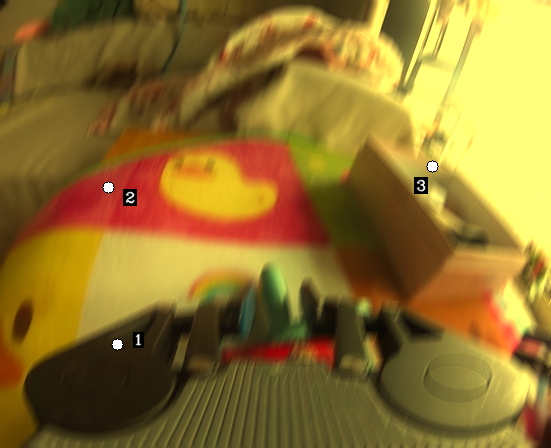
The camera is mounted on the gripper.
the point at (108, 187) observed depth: 207 millimetres.
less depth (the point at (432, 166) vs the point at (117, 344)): The point at (117, 344).
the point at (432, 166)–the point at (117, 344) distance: 412 millimetres.
